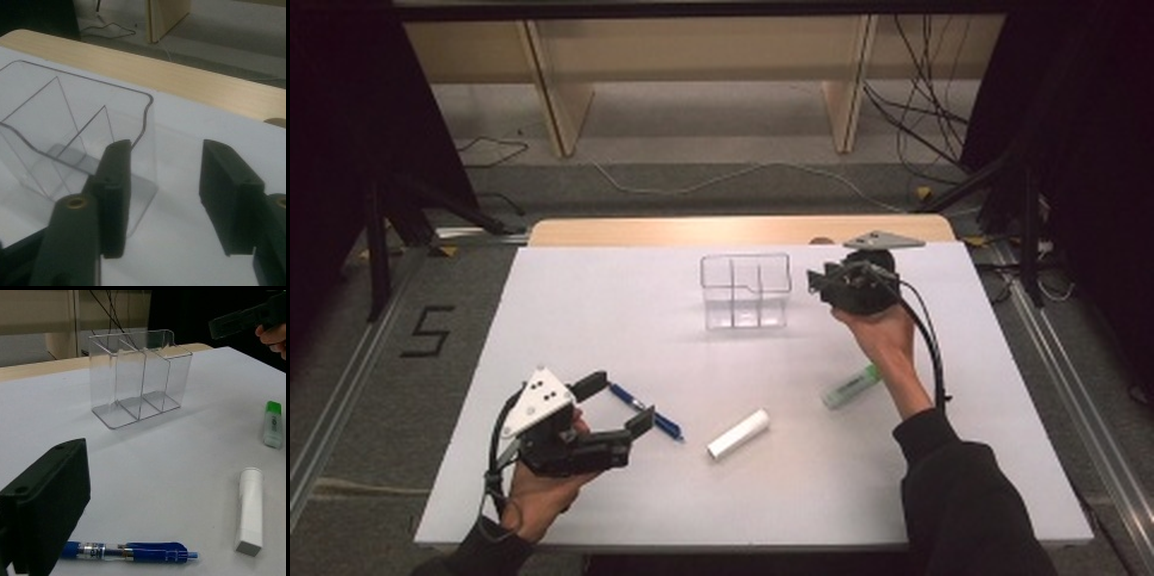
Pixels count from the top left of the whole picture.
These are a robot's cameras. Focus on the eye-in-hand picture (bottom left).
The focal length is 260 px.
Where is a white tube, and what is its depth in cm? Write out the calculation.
Position in the image: (250, 511)
Edges: (240, 512), (262, 512)
Size in the image = 262 - 240 = 22 px
True size ≈ 2.1 cm
Distance from the camera = focal length · true size / size in the image = 260 · 2.1 / 22 = 24.8 cm
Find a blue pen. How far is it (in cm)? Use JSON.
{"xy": [126, 551], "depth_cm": 20.1}
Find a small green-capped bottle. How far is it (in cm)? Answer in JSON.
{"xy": [273, 425], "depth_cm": 37.6}
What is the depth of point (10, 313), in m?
1.401
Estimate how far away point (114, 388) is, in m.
0.299
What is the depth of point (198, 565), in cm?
20.8
